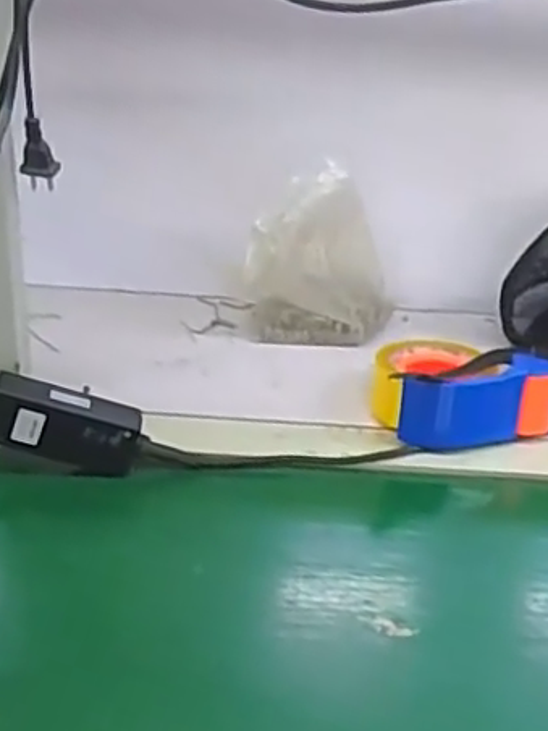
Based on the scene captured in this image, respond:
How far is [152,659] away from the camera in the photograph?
810mm

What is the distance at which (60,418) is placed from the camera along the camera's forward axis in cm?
69.1

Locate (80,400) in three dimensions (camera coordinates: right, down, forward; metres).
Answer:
(-0.150, 0.027, 0.705)

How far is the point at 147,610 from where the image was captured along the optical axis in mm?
810

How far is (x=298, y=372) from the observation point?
2.943ft

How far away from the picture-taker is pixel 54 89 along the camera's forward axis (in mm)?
769

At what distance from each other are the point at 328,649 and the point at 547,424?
0.290 meters

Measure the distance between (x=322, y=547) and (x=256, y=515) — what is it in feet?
0.226

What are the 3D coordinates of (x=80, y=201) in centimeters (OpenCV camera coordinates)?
(-17.5, -14.8, 83.1)

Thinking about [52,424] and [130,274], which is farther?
[130,274]

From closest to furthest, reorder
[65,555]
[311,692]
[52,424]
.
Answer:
[52,424], [65,555], [311,692]

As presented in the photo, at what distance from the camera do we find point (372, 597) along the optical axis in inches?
25.05

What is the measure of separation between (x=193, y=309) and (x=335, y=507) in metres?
0.271

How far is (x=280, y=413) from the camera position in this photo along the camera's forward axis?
0.864m

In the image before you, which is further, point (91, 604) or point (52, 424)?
point (91, 604)

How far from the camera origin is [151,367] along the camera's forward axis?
0.864 meters

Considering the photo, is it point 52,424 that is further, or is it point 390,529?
point 390,529

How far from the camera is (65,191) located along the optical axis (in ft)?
2.678

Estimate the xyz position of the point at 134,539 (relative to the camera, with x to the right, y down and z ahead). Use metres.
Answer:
(-0.122, 0.152, 0.796)

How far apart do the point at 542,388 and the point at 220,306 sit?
35.7 centimetres

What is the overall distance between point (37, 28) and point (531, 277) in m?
0.511

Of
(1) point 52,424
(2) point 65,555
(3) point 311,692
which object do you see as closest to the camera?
(1) point 52,424

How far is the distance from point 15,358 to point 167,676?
1.052 ft
